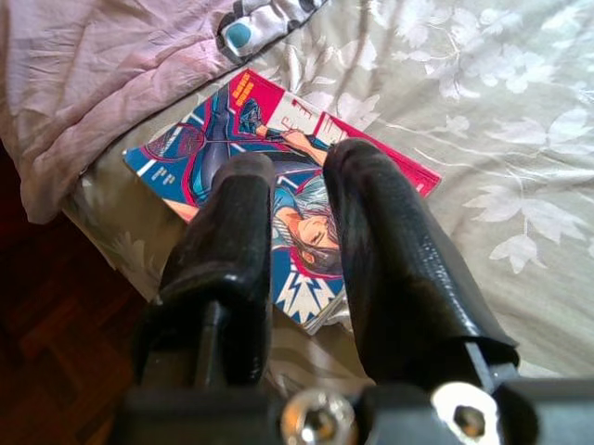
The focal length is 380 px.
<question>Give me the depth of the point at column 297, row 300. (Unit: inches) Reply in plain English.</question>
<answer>9.2 inches, roughly.</answer>
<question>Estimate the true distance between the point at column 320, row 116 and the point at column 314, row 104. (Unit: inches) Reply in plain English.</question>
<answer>Estimated: 1.1 inches.</answer>
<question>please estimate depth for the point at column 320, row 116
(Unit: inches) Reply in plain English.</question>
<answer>It's roughly 12.4 inches from the lens.</answer>
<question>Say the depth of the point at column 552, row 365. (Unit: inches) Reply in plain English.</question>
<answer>That's 8.4 inches.</answer>
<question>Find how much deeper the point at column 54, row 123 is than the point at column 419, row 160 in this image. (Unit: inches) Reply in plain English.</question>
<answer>The gap is 2.4 inches.</answer>
